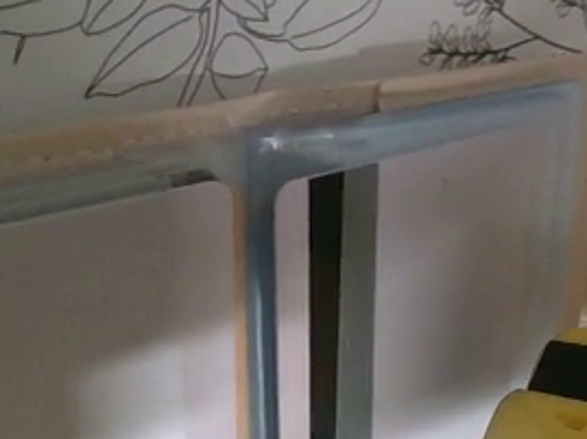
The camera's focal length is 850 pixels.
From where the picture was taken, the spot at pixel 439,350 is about 14 cm away.
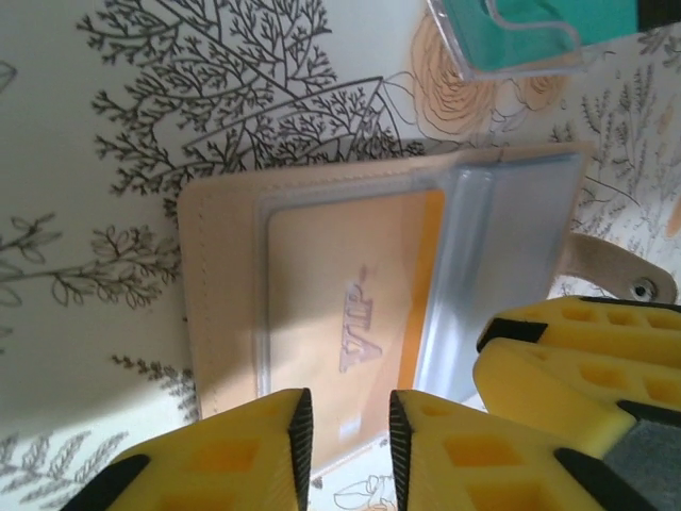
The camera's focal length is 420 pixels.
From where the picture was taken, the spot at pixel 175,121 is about 8 cm away.
